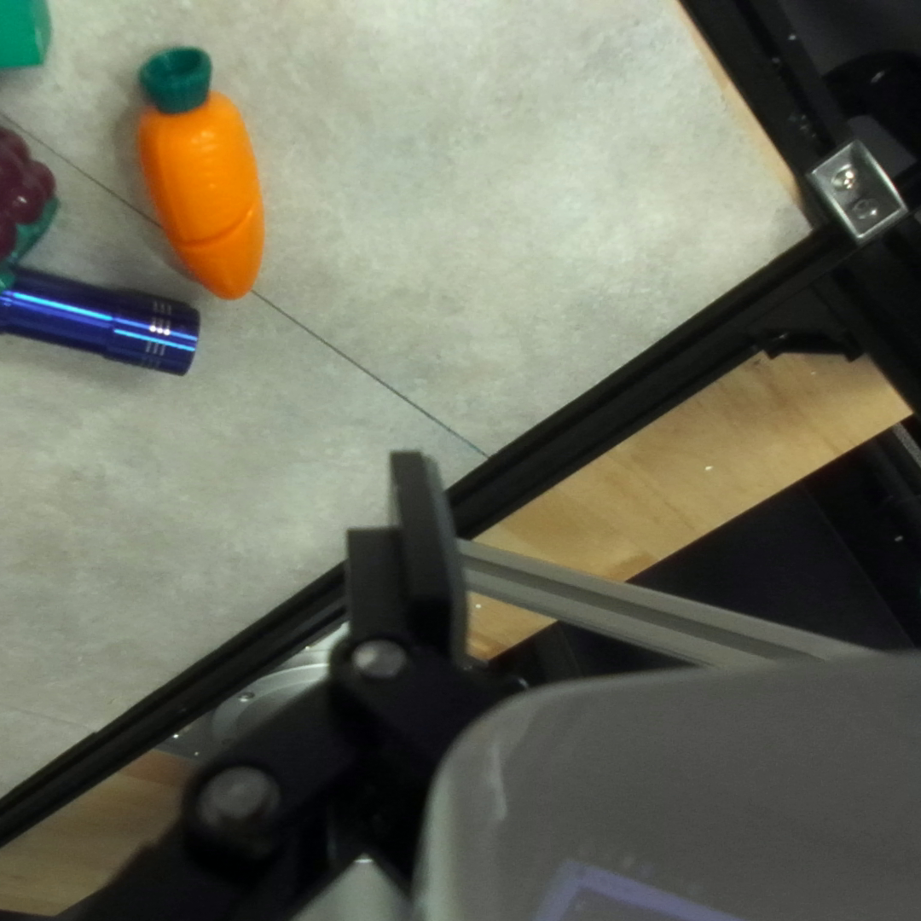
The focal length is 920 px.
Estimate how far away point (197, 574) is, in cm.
45.6
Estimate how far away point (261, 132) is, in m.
0.294
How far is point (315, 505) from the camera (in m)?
0.432
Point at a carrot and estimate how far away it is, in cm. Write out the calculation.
Location: (198, 161)
Opposite edges: (166, 51), (237, 297)
Size in pixels = √((237 − 166)² + (297 − 51)²) = 256 px
True size ≈ 7.8 cm
Depth = focal length × true size / size in pixels = 920 × 7.8 / 256 = 28.0 cm
